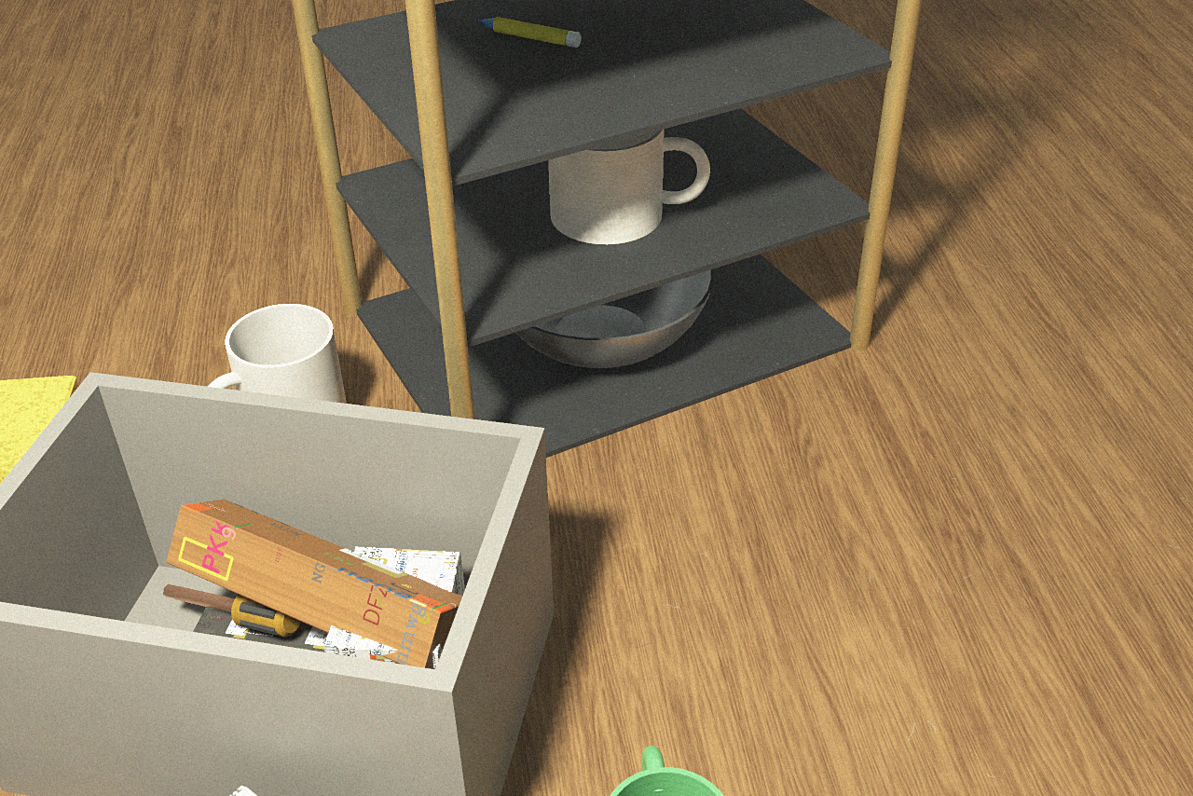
Prompt: What's the depth of the mug at pixel 618,188 in this frame?
Response: 966 mm

Prompt: What's the depth of point 509,317 in this frame?
Response: 924 mm

Prompt: What's the depth of point 562,232 in this frame?
Response: 1009 mm

Prompt: What's the depth of the marker at pixel 533,31 in this frame?
Response: 972 mm

Prompt: What's the depth of the screwdriver at pixel 239,610 in this frame?
Response: 817 mm

Prompt: What's the depth of point 821,325 in this frame?
Response: 1130 mm

